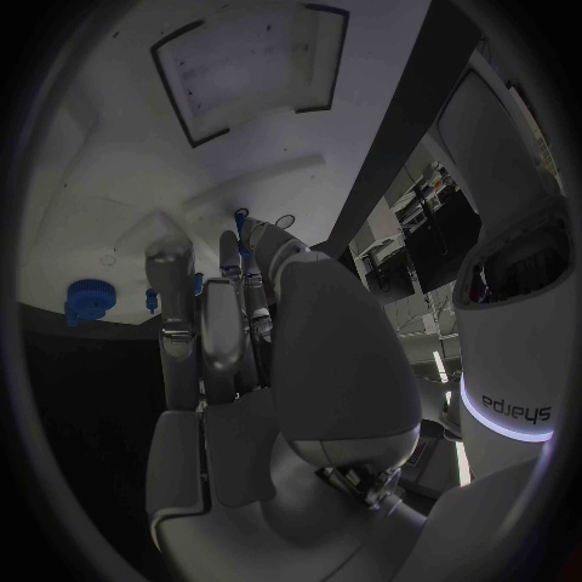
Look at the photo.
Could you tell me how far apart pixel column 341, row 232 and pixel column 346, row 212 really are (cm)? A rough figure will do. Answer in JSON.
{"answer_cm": 6}
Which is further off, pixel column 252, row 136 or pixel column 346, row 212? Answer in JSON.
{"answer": "pixel column 346, row 212"}
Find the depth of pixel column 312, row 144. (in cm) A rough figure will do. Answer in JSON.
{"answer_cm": 10}
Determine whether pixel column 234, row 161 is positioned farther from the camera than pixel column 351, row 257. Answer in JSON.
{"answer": false}
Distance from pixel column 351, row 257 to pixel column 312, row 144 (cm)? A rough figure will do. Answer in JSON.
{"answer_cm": 145}
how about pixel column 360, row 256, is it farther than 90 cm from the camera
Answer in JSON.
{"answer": true}
